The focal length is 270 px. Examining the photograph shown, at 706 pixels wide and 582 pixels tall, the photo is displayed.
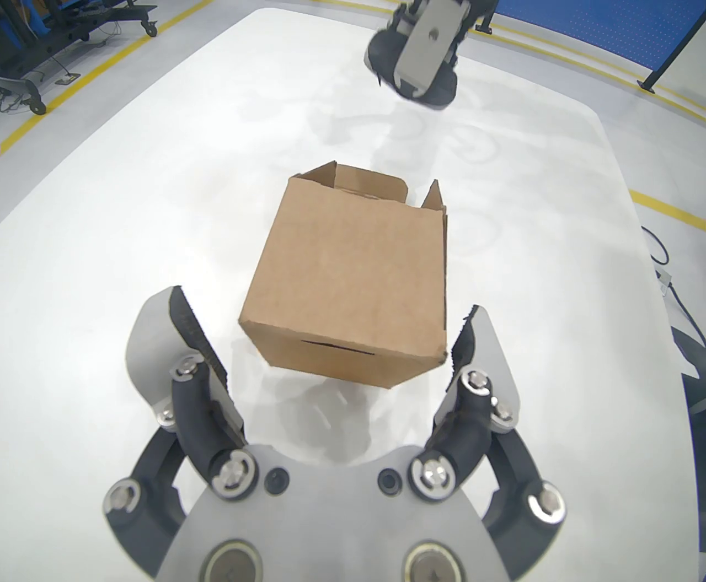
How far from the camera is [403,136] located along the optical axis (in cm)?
29.2

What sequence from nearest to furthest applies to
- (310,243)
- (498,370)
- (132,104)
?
(498,370)
(310,243)
(132,104)

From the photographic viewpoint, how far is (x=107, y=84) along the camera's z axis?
4.409 ft

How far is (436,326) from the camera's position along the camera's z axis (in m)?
0.104

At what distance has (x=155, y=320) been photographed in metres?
0.082

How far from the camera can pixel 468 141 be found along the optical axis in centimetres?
30.2

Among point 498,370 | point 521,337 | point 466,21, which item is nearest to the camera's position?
point 498,370

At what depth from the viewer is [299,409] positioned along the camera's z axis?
0.159 metres

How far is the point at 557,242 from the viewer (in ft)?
0.809

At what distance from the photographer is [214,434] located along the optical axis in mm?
68

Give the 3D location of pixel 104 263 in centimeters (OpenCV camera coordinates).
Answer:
(-17.3, -2.4, 18.9)

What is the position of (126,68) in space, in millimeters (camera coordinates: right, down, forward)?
(-1254, -1356, 1426)

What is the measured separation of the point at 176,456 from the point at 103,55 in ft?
8.462

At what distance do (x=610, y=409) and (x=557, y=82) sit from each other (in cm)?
258.1

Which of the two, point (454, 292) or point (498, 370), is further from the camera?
point (454, 292)

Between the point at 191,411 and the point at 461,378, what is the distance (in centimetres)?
7.9

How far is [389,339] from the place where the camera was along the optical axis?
9.9cm

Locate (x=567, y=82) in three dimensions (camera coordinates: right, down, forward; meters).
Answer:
(1.658, -1.534, 1.722)

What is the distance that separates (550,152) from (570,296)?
21.3cm

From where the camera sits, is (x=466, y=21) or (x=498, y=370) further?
(x=466, y=21)

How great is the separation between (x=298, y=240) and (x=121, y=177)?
225 millimetres

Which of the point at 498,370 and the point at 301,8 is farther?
the point at 301,8

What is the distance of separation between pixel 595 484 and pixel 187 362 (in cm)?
24.8
